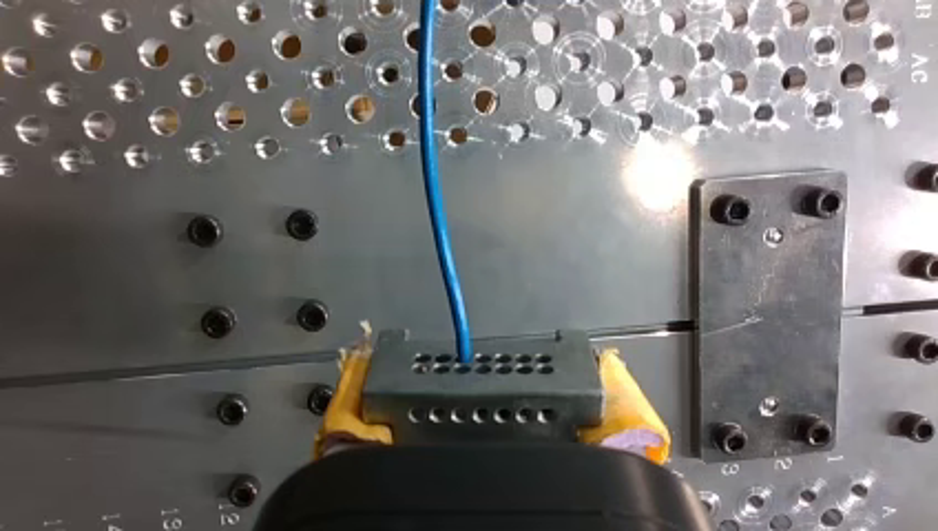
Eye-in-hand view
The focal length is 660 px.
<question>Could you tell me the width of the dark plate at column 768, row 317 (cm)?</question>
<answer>5.1 centimetres.</answer>
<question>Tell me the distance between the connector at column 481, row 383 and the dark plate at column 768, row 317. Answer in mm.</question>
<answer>154 millimetres.</answer>
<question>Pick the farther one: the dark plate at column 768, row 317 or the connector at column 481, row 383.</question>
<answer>The dark plate.</answer>
